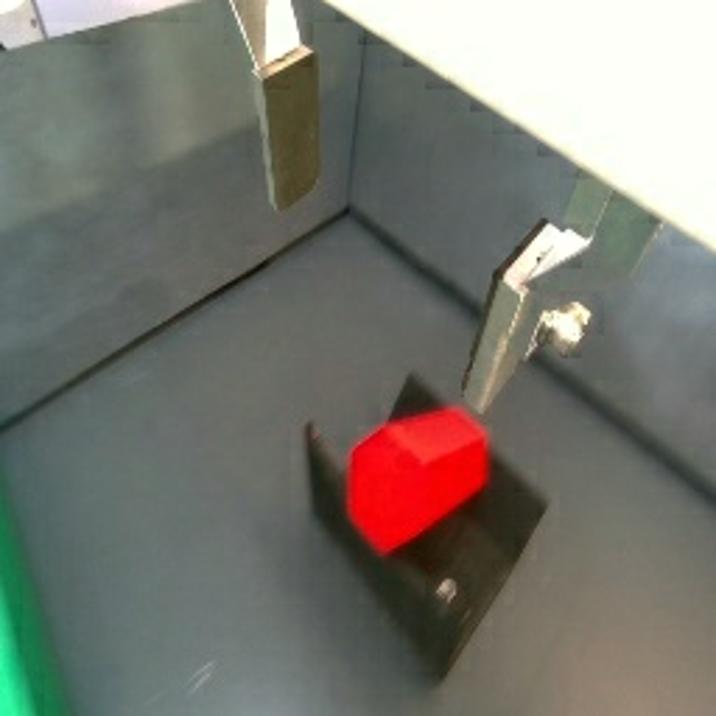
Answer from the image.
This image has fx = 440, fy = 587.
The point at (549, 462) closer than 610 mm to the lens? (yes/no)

yes

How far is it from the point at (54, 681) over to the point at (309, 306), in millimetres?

292 mm

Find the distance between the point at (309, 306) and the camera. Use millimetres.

440 mm

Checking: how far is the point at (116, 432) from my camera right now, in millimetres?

355 mm

